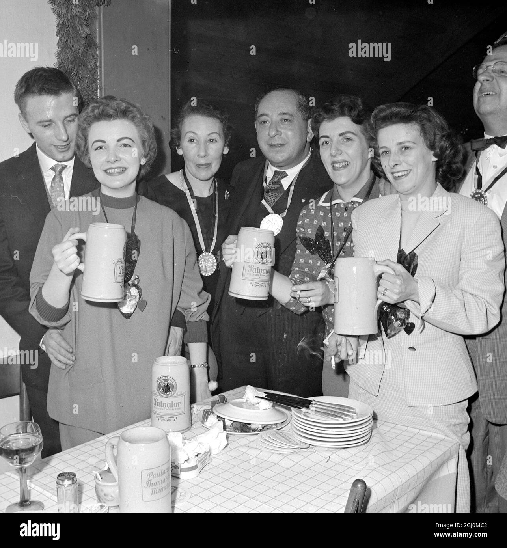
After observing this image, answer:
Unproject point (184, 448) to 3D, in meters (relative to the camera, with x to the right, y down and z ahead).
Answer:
(-0.17, 0.43, 1.36)

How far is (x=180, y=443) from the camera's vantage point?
1366 mm

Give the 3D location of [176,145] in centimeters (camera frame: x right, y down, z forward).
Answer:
(-36, -60, 256)

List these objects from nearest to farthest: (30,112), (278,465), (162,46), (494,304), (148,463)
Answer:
(148,463) → (278,465) → (494,304) → (30,112) → (162,46)

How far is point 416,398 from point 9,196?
5.40ft

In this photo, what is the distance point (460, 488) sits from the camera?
1630 millimetres

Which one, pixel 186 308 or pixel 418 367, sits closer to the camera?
pixel 418 367

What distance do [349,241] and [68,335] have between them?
1.16 metres

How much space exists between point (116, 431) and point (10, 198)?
40.8 inches

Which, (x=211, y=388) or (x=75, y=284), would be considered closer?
(x=75, y=284)

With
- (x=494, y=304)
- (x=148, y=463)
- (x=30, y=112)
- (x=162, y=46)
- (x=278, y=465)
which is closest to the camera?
(x=148, y=463)

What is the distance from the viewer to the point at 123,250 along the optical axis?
167cm

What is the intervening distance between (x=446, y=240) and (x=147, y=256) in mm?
1061

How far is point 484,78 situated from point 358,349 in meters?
1.23

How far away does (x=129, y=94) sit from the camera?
8.06 feet

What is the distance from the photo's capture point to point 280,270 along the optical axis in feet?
8.25

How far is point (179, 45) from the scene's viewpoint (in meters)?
2.65

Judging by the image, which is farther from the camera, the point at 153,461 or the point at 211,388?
the point at 211,388

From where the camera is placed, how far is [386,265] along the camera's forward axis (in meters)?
1.64

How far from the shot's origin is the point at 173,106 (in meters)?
2.60

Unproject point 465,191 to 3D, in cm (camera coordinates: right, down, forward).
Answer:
(85, -33, 221)

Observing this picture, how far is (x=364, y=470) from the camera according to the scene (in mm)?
1377
